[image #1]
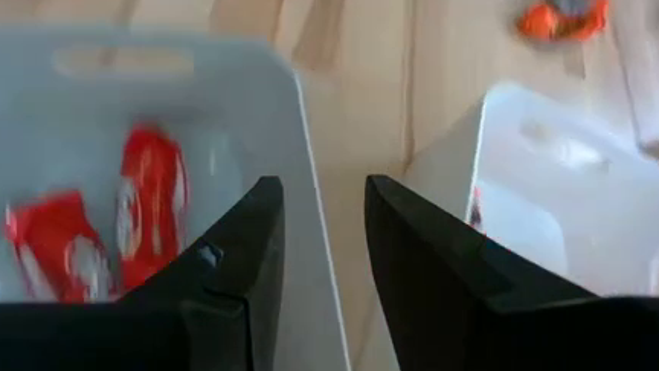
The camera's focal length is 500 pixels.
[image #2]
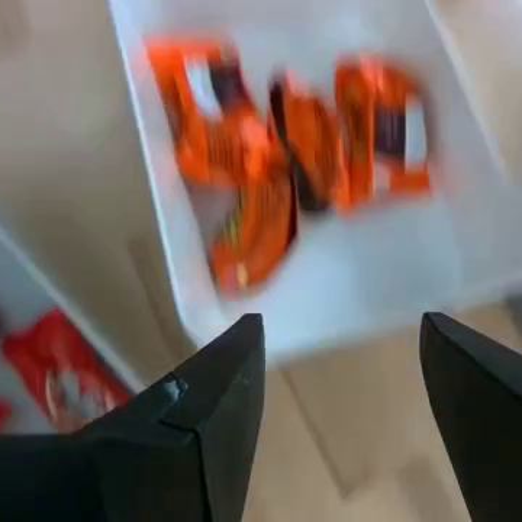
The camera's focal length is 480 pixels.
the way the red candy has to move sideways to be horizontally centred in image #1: right.
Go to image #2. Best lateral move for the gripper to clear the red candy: right.
